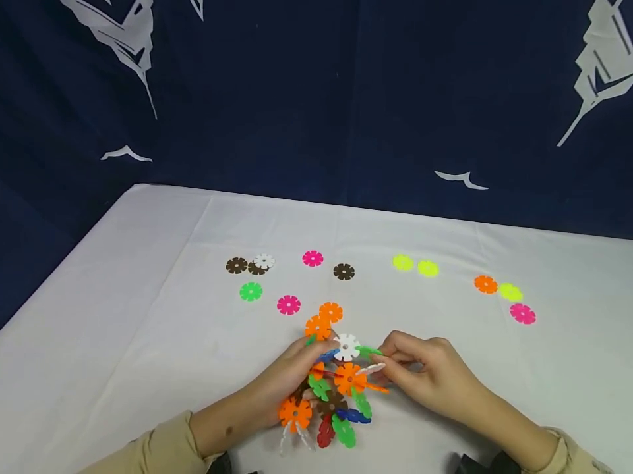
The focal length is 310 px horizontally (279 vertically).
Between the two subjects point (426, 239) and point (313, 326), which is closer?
point (313, 326)

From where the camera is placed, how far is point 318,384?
1.051ft

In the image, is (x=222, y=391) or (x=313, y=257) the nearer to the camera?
(x=222, y=391)

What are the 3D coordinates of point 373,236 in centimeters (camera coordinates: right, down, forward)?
(9.7, -0.1, 53.6)

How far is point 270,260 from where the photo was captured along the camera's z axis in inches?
19.25

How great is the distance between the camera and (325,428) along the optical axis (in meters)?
0.294

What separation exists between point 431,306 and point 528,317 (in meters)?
0.131

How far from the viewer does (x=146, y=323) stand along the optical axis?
411mm

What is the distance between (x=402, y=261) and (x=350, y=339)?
20.6 centimetres

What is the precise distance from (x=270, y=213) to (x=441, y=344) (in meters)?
0.368

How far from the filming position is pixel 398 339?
1.013 ft

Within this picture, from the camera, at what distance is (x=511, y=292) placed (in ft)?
1.533

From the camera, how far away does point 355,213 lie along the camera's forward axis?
57.5 cm

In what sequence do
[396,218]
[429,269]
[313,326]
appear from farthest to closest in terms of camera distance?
1. [396,218]
2. [429,269]
3. [313,326]

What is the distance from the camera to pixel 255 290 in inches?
17.88

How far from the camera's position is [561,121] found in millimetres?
404

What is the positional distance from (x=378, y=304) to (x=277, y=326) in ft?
0.476

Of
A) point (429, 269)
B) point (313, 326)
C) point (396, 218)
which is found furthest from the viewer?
point (396, 218)

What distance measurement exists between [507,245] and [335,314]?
32.6 cm

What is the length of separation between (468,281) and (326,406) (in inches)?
11.72

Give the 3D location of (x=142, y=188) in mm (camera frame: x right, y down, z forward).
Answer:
(-334, -104, 596)

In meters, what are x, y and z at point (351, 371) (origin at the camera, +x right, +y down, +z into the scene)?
(0.035, 0.149, 0.315)
